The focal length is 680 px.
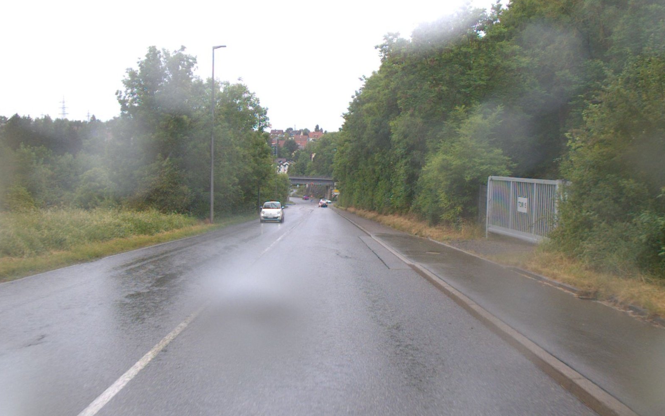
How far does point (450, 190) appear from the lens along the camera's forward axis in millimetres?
28715

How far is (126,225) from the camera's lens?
2363 centimetres

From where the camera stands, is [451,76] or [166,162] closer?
[451,76]

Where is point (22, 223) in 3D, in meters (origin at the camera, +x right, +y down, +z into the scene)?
(-8.00, 0.37, 17.54)

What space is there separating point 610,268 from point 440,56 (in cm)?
2042

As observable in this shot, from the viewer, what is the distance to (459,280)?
40.1 feet

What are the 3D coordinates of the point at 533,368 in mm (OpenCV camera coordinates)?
(1866, 1418, 6331)

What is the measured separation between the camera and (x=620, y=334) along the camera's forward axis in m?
7.69

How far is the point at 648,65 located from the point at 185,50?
103ft

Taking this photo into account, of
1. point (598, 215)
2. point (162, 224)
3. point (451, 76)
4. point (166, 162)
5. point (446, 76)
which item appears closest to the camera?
point (598, 215)

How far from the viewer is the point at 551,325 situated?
26.4 ft

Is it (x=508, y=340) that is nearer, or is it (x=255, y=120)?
(x=508, y=340)

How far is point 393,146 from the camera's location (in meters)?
45.2

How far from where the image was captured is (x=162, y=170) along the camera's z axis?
125 ft

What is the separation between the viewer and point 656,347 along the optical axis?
7088mm

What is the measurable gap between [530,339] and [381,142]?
141 feet

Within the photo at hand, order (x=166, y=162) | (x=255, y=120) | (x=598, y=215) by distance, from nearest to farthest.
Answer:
(x=598, y=215), (x=166, y=162), (x=255, y=120)

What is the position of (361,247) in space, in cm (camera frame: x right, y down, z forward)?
(97, 123, 2254)

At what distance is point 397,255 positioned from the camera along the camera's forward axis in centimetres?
1871

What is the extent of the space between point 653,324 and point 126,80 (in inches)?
1400

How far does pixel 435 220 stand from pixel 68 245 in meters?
18.4

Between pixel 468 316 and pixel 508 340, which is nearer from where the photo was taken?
pixel 508 340

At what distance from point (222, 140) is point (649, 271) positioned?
3107 cm
